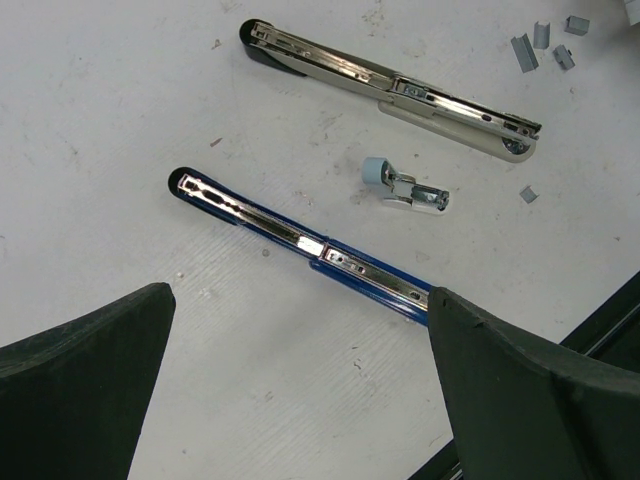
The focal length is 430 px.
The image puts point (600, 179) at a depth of 16.6 inches.
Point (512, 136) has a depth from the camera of 15.3 inches.
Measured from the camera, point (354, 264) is 14.6 inches away.
